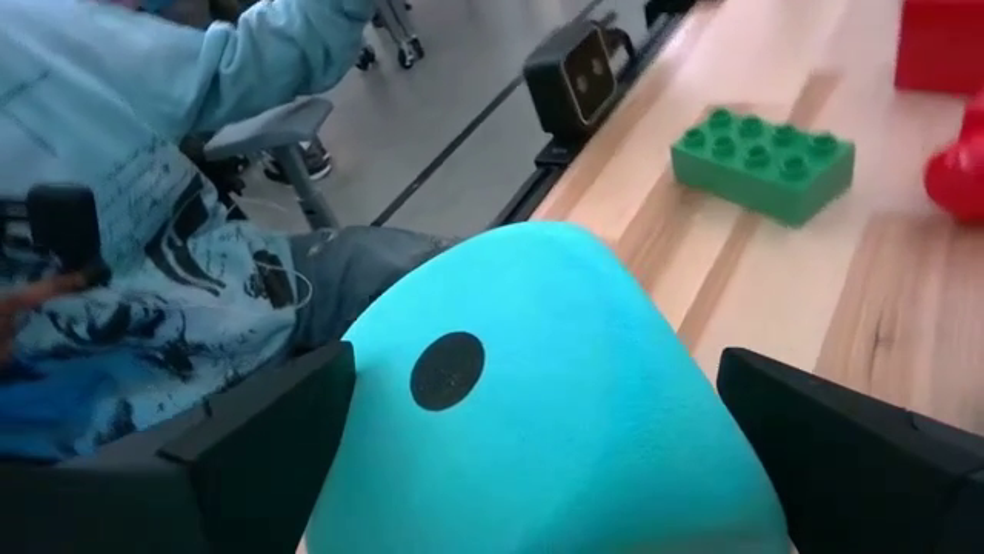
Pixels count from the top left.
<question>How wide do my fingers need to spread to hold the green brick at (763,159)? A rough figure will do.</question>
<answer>approx. 4 cm</answer>
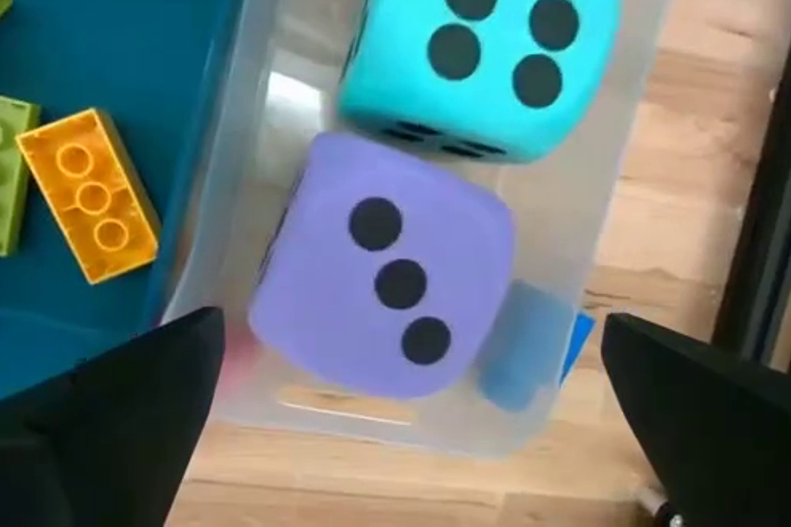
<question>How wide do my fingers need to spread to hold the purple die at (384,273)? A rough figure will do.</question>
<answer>approx. 8 cm</answer>
